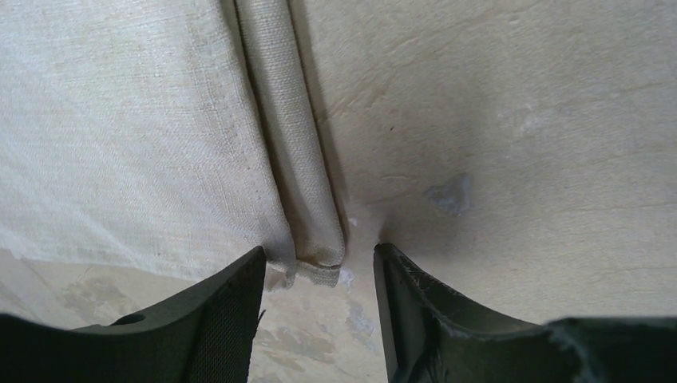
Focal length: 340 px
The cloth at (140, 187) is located 102 mm from the end effector's fingertips.
